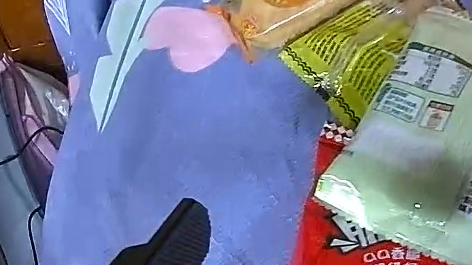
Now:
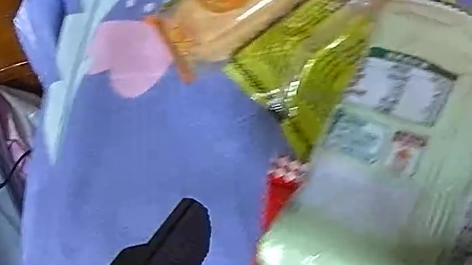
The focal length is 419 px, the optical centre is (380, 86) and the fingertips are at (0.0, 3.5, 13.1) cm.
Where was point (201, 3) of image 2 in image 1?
out of view
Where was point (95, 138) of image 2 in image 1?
[151, 105]
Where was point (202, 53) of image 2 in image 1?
[261, 40]
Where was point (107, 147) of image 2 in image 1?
[164, 112]
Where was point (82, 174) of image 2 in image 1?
[136, 136]
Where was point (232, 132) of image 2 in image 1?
[284, 106]
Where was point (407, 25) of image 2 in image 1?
[437, 29]
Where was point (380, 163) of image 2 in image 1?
[418, 122]
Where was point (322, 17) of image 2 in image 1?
[365, 20]
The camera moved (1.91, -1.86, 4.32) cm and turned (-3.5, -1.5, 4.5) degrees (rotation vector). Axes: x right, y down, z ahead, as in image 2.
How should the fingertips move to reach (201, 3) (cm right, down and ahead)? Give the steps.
Same point in image 1: out of view, so can't triangulate
Depth ≈ 17.4 cm
Right of the camera ≈ -8.1 cm
Down from the camera ≈ -3.8 cm
From the fingertips = (right, down, depth) − fingertips = (-8.1, -3.8, 17.4) − (0.0, 3.5, 13.1) = (-8.1, -7.3, 4.3) cm
If I closed now, would that point be between the fingertips? no
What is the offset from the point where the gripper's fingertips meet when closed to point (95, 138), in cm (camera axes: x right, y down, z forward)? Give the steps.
Same point in image 1: (151, 105)
Lens distortion: too large to triangulate
Depth ≈ 16.8 cm
Right of the camera ≈ -13.9 cm
Down from the camera ≈ 2.5 cm
From the fingertips = (right, down, depth) − fingertips = (-13.9, 2.5, 16.8) − (0.0, 3.5, 13.1) = (-13.9, -1.0, 3.7) cm
If I closed now, would that point be between the fingertips? no
